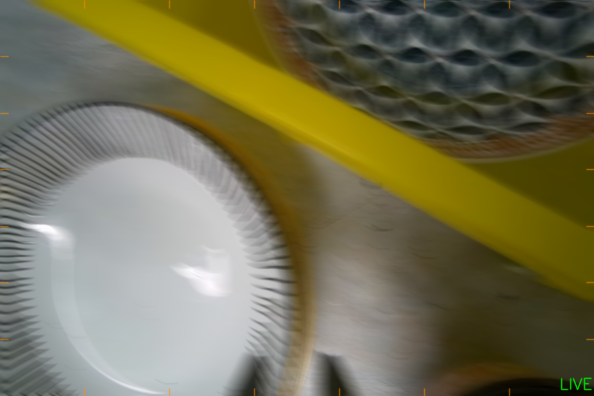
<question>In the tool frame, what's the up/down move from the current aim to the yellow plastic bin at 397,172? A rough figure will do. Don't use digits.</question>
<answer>Up: sixty-four millimetres.</answer>
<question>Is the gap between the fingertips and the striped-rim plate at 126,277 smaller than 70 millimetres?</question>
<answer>Nope.</answer>
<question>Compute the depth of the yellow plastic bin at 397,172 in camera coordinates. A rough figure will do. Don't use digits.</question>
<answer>Seventy-three millimetres.</answer>
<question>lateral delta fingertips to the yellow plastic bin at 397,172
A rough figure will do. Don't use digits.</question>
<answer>Right: twenty-nine millimetres.</answer>
